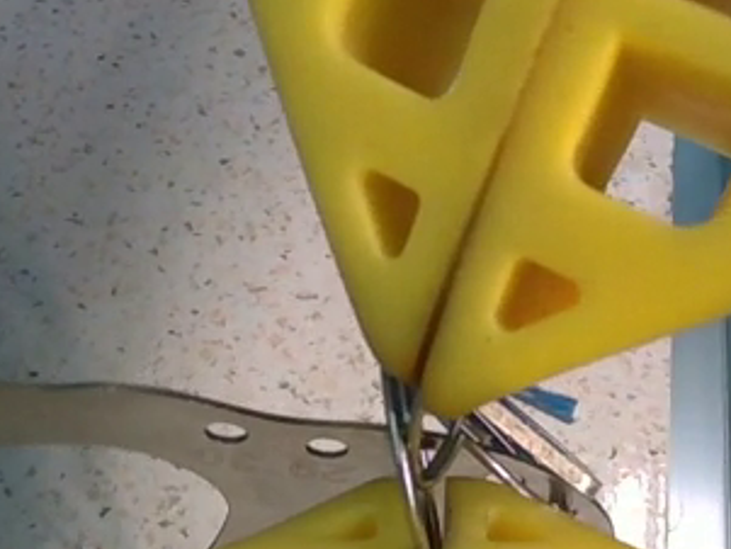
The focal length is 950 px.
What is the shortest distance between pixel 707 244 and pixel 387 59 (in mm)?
26

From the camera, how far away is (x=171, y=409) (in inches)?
9.56

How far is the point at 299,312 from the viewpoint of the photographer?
0.876ft

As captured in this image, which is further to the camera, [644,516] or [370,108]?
[644,516]

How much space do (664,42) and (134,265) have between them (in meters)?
0.23

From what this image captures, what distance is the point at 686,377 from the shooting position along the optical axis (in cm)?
27.8

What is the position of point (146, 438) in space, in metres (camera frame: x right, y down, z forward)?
(-0.053, 0.040, 0.240)

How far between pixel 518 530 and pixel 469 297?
0.03m

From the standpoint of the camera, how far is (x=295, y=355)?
260 millimetres

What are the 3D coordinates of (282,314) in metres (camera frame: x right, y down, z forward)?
(-0.022, 0.011, 0.266)

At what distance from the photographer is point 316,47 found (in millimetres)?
65

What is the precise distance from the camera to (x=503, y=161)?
0.06 meters

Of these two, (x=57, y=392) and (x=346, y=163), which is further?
(x=57, y=392)

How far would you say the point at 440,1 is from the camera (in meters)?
0.07

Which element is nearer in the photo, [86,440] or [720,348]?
[86,440]

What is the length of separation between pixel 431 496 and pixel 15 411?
17.9 cm

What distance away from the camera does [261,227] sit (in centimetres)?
28.0
